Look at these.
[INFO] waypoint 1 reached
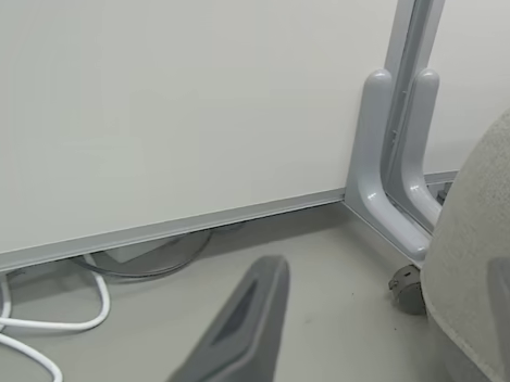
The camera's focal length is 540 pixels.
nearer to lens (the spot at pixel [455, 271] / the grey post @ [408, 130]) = spot at pixel [455, 271]
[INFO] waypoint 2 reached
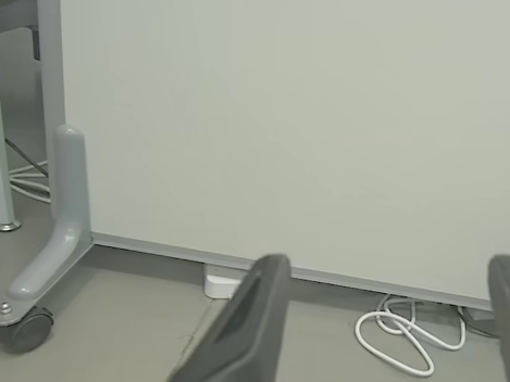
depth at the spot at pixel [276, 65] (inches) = 28.2
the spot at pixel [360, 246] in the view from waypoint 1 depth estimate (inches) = 28.4
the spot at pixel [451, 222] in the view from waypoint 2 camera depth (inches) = 29.5
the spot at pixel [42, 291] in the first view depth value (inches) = 24.7
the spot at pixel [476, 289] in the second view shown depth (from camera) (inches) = 30.9
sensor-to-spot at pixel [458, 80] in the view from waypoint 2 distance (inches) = 26.1
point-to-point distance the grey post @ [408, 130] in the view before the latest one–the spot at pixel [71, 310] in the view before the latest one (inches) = 17.3
